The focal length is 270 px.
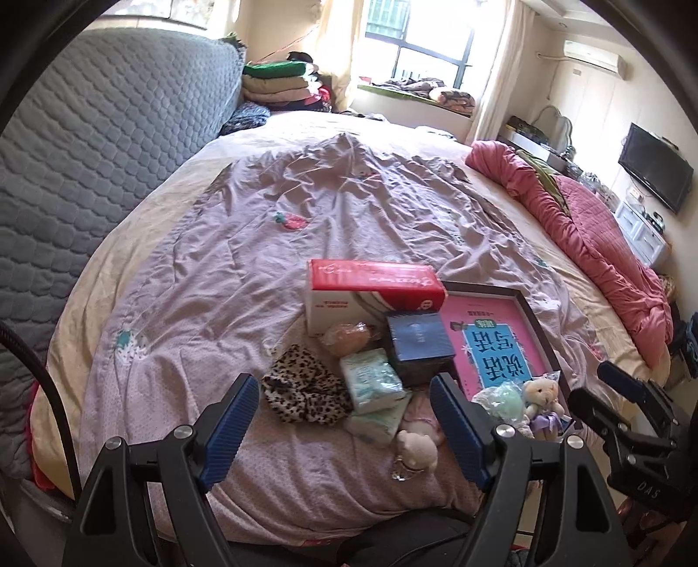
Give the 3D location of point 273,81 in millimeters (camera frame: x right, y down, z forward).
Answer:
(-483, -1479, 1260)

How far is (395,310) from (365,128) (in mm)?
1319

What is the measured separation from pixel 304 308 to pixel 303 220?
24.3 centimetres

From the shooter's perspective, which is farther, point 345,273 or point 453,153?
point 453,153

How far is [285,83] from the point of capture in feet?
4.229

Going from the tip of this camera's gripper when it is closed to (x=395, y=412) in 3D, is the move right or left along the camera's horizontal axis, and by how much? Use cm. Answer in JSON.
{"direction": "right", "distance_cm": 5.5}

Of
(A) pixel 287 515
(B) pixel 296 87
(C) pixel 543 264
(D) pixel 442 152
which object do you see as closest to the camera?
(A) pixel 287 515

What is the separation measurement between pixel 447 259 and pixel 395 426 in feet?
1.207

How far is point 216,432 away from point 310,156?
73.5 centimetres

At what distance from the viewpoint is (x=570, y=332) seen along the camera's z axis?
1.464 ft

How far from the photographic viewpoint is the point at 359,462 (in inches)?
9.71

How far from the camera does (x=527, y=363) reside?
373mm

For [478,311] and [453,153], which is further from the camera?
[453,153]

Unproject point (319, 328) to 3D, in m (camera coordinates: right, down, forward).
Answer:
(-0.035, 0.030, 0.342)

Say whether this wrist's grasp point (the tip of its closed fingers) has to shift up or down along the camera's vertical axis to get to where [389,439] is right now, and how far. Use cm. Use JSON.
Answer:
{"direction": "down", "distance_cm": 10.9}

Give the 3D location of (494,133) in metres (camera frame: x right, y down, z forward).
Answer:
(1.733, -2.013, 2.303)

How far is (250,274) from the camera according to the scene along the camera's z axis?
1.325 ft

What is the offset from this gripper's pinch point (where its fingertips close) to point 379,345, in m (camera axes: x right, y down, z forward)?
(0.042, 0.016, 0.204)

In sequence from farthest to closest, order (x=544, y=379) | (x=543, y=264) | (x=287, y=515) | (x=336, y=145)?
(x=336, y=145)
(x=543, y=264)
(x=544, y=379)
(x=287, y=515)

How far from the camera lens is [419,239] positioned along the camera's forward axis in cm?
56.1

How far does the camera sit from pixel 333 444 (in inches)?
10.33

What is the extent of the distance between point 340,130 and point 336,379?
1.260 m

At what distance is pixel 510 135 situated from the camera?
2247mm

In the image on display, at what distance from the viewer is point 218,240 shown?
44.6 centimetres

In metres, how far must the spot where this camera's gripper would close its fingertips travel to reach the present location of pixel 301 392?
0.170

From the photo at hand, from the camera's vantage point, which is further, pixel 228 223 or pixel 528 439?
pixel 228 223

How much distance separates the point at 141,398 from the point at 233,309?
0.182 meters
